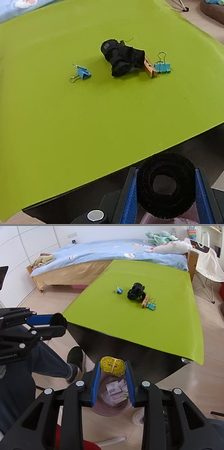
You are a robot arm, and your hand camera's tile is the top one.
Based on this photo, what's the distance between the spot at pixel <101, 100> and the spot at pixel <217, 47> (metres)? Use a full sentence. Measured in 3D, the distance from the spot at pixel <101, 100> to the spot at pixel <217, 47> is 0.266 metres.
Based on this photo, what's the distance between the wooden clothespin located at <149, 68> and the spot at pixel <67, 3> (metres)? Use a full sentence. Measured in 3D, the distance from the wooden clothespin located at <149, 68> to the spot at pixel <67, 3> is 0.421 metres.
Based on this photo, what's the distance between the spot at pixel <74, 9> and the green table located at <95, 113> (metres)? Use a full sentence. Measured in 3D, the distance from the spot at pixel <74, 9> to the green table located at <95, 113> is 0.391 metres.
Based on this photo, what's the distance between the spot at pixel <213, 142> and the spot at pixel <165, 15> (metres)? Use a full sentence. Measured in 3D, the distance from the spot at pixel <213, 142> to the spot at pixel <165, 15> is 0.342 metres.
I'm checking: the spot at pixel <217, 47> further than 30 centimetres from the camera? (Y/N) Y
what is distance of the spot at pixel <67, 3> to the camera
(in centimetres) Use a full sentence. Seen from the camera, the spot at pixel <67, 3> lies at a depth of 58.2 centimetres.
